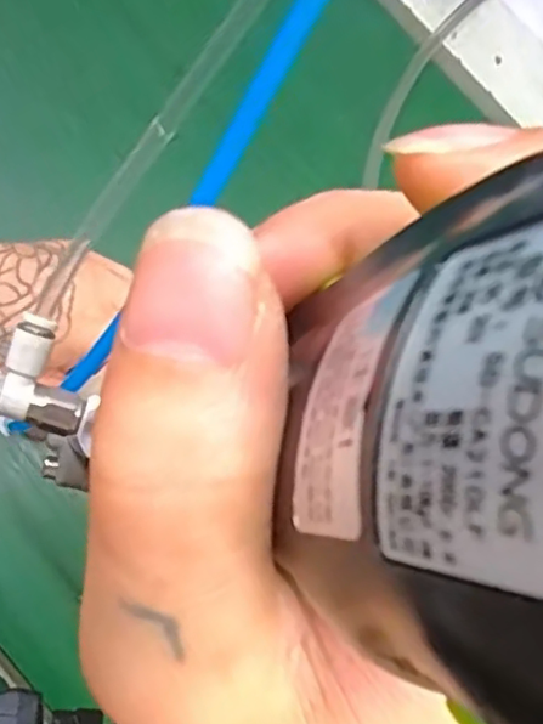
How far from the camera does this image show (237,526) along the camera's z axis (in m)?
0.08

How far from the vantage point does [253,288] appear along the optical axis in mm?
80

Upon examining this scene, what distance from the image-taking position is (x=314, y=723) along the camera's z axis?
0.10 m

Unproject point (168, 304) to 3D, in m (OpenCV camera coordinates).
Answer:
(-0.011, -0.005, 0.078)

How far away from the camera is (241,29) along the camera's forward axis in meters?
0.14

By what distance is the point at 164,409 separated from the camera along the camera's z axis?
0.251 ft

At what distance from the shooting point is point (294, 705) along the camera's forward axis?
100mm

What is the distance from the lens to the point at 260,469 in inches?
3.12

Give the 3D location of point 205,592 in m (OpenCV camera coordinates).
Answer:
(-0.007, 0.025, 0.080)

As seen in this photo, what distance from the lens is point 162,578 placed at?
7.8 centimetres

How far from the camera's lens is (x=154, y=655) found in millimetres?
84
